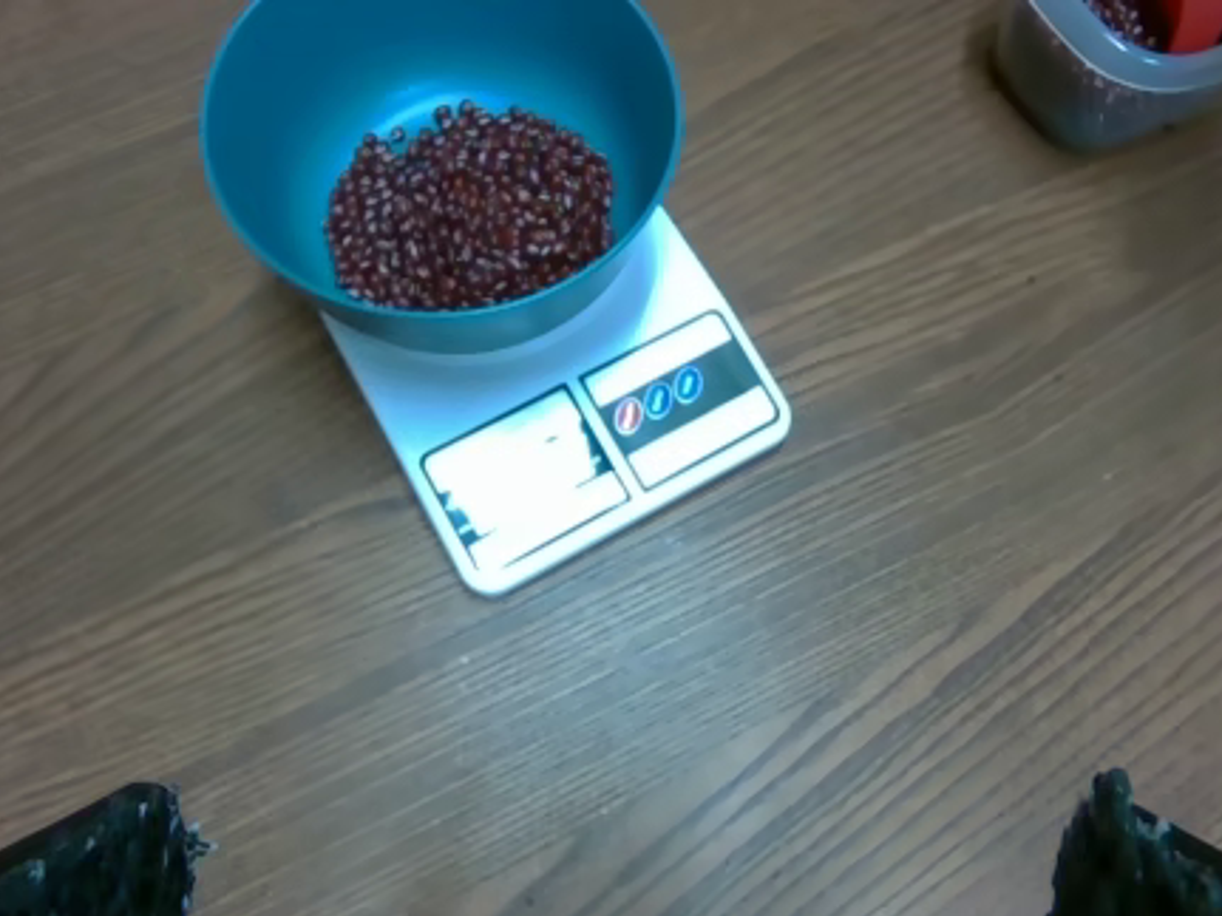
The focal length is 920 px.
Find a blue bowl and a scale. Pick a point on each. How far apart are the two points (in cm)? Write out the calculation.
Blue bowl: pixel (335, 69), depth ≈ 36.7 cm
Scale: pixel (557, 435), depth ≈ 37.4 cm
Difference across the image ≈ 17.1 cm
Depth difference = 37.4 − 36.7 = 0.7 cm
Distance = √(difference across the image² + depth difference²) = √(17.1² + 0.7²) = 17.1 cm
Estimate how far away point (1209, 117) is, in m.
0.465
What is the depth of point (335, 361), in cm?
40.0
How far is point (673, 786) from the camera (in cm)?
35.3
